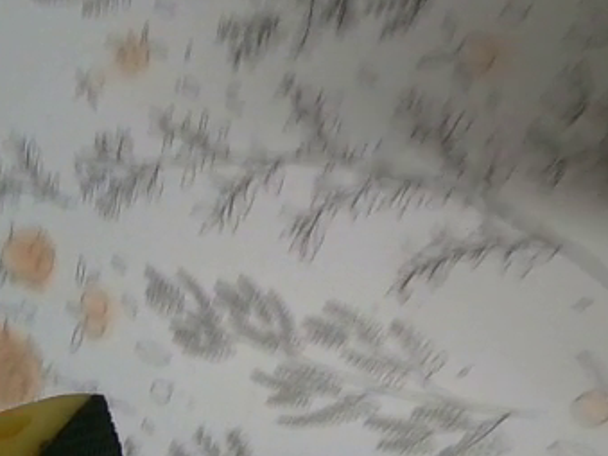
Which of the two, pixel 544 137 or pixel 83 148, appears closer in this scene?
pixel 544 137

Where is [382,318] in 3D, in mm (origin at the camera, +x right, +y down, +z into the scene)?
(21, 23, 182)

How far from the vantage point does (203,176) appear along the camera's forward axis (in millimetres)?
196

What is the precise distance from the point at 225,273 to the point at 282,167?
0.034 m

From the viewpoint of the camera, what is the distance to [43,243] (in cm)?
21.9

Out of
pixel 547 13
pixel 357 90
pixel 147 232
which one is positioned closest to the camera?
pixel 547 13

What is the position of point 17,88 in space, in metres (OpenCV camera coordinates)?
(-0.084, -0.042, 0.215)

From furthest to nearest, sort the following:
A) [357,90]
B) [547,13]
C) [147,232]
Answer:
[147,232]
[357,90]
[547,13]

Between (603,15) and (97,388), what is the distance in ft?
0.571

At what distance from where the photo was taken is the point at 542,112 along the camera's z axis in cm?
15.9

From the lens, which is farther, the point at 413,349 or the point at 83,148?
the point at 83,148

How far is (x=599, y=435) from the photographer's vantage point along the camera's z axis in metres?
0.166

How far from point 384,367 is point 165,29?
0.355 ft

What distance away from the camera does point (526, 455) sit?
0.569 ft

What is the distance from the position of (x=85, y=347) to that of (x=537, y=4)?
0.160 m

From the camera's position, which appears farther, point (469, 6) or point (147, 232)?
point (147, 232)

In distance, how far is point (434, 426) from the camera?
181 mm

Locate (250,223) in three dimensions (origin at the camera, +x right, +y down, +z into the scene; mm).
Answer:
(-14, -2, 192)

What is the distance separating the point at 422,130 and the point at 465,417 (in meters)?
0.073

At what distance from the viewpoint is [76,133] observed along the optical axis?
0.209m

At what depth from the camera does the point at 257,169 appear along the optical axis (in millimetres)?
189

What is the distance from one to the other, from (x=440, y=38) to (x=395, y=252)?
5.5cm

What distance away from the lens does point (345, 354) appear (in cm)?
18.8
